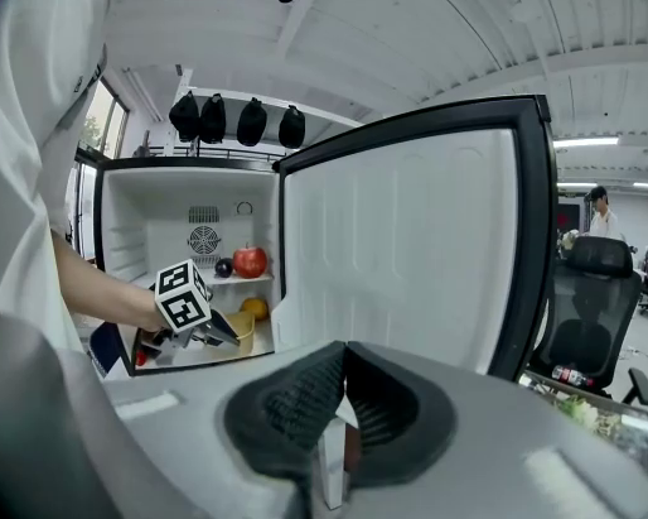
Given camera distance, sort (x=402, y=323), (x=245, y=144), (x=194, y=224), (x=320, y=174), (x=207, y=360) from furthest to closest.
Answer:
(x=245, y=144) > (x=194, y=224) > (x=207, y=360) > (x=320, y=174) > (x=402, y=323)

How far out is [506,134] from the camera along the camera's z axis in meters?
0.10

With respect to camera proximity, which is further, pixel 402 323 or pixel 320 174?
pixel 320 174

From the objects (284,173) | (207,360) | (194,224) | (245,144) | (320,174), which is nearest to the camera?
(320,174)

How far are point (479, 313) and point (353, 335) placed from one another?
0.18 m

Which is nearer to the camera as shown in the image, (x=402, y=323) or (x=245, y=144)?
(x=402, y=323)

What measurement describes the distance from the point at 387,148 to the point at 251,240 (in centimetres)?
50.4

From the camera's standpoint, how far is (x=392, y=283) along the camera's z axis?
225 mm

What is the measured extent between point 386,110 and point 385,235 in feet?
8.82

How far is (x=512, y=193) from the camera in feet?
0.37

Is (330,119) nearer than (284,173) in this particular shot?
No

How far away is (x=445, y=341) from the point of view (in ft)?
0.60

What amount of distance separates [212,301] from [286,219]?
41.6 centimetres

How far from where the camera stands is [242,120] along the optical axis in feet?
2.74

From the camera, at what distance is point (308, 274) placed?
13.30 inches

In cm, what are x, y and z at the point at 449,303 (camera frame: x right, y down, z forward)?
(13.3, 4.9, 17.7)

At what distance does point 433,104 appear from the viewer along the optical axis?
74.58 inches

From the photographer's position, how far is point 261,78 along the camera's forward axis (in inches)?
65.97

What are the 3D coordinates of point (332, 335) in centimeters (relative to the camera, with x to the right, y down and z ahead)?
(1.2, 13.0, 31.6)

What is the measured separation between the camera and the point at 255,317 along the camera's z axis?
0.55 metres

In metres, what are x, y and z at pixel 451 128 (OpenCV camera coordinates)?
(0.127, -0.133, 0.142)

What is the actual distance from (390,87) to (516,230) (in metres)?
2.85

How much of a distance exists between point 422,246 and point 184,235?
0.61m
